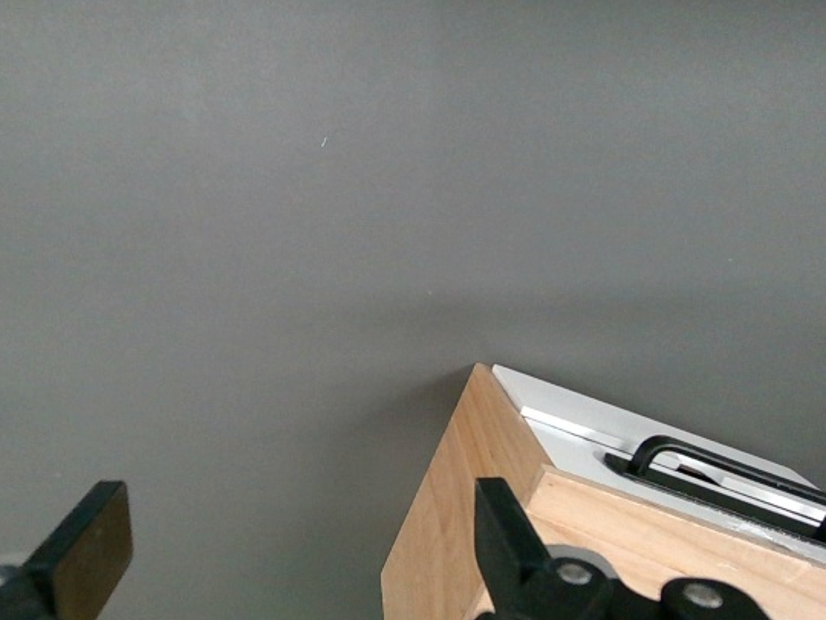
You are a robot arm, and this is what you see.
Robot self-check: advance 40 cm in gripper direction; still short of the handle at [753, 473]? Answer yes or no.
No
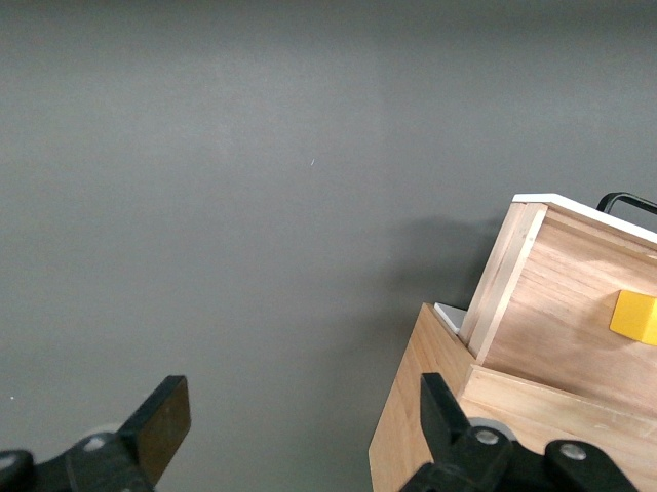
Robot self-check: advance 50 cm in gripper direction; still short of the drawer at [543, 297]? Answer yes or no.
No
